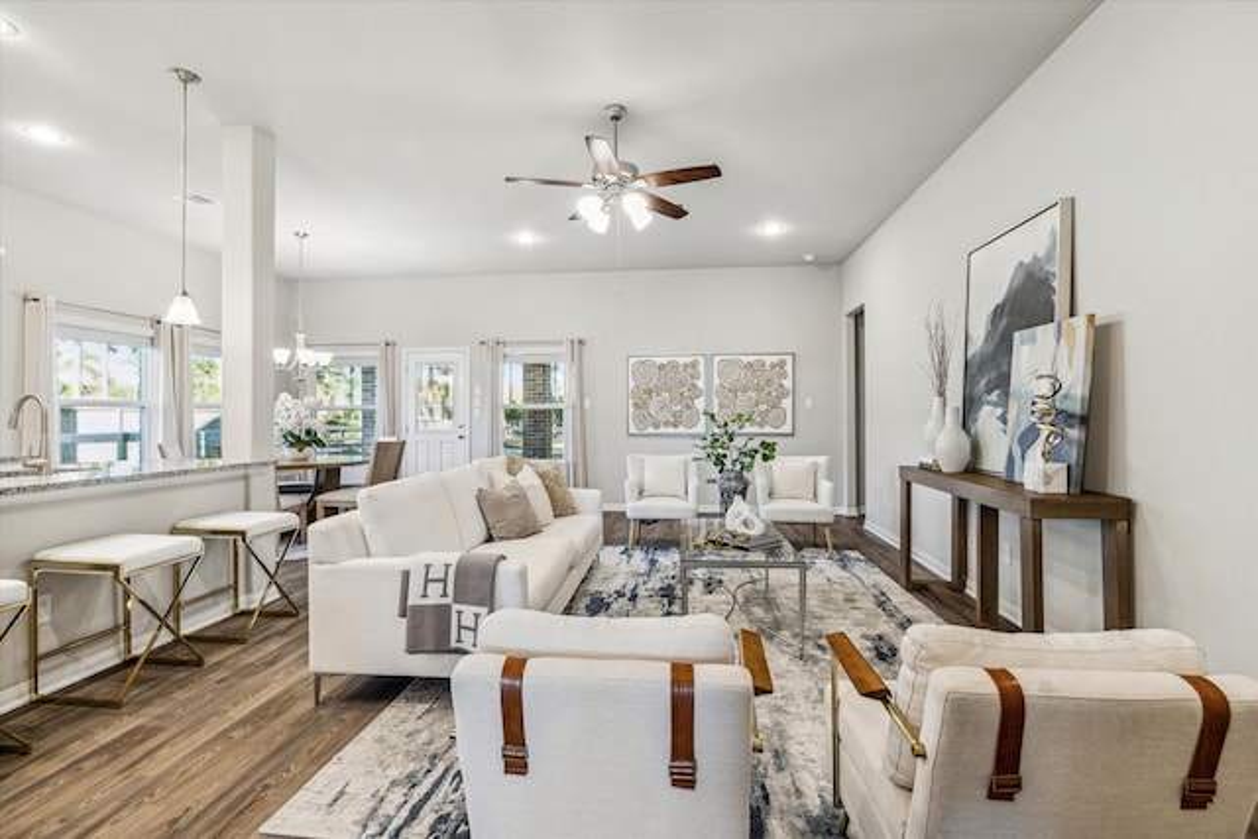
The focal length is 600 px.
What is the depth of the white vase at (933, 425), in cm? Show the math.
Opposite edges: (942, 396), (926, 455)
Real size ≈ 39.6 cm
Size in the image = √((942 − 926)² + (455 − 396)²) = 61 px
Distance = focal length × real size ÷ size in the image = 600 × 39.6 ÷ 61 = 389.5 cm
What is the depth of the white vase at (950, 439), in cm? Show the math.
Opposite edges: (952, 405), (952, 473)
Real size ≈ 41.2 cm
Size in the image = 473 − 405 = 68 px
Distance = focal length × real size ÷ size in the image = 600 × 41.2 ÷ 68 = 363.5 cm
